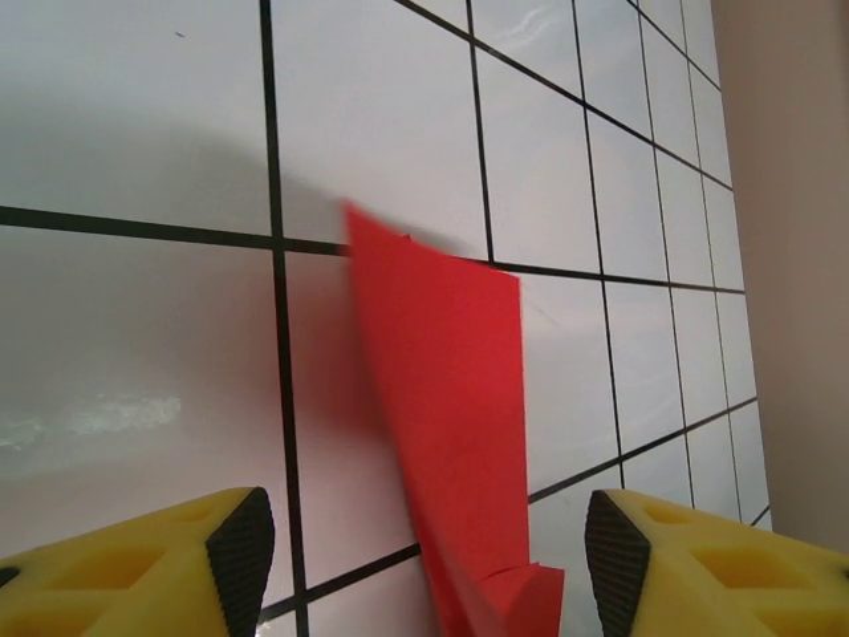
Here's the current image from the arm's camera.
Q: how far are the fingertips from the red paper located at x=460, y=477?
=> Estimated at 9.3 centimeters.
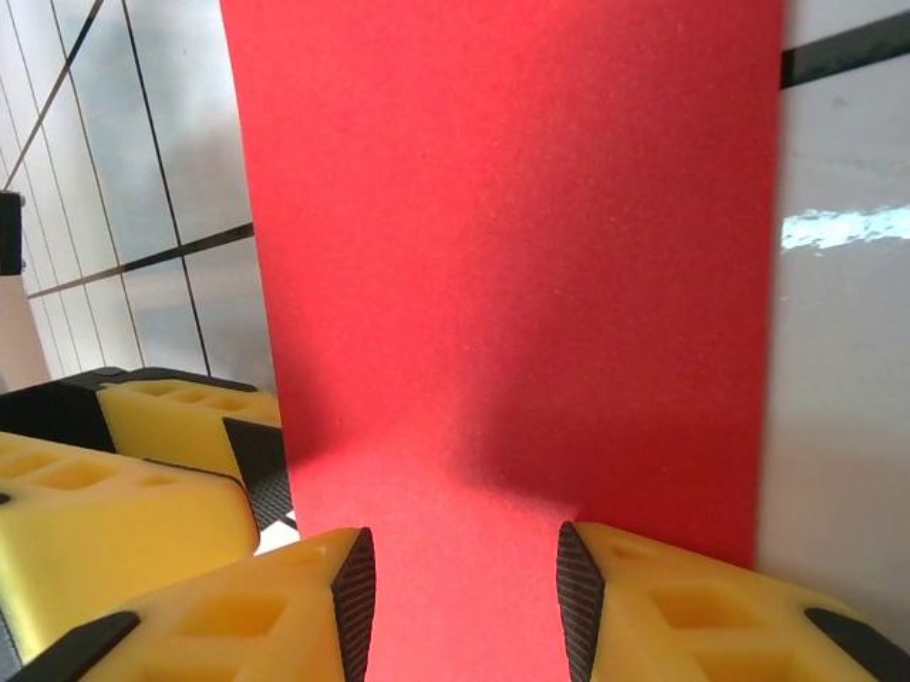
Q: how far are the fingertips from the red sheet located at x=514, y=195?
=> Estimated at 5.9 centimeters.
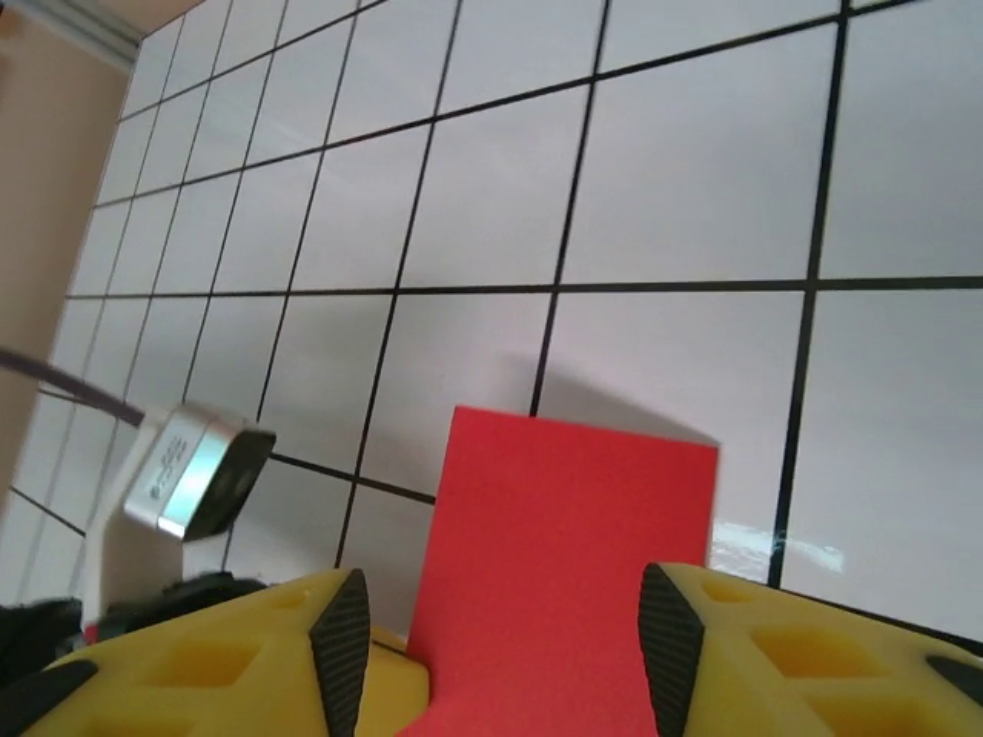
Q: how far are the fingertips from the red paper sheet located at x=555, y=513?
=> Estimated at 11.8 centimeters.
